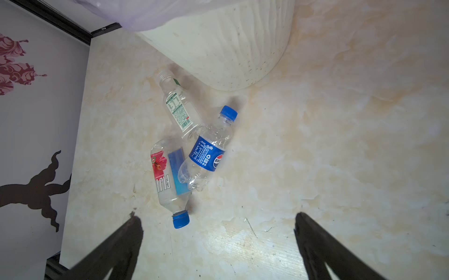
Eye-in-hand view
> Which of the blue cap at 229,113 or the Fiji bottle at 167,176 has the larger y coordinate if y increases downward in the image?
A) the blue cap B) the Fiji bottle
B
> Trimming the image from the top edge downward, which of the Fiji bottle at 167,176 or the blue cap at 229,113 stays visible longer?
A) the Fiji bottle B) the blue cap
A
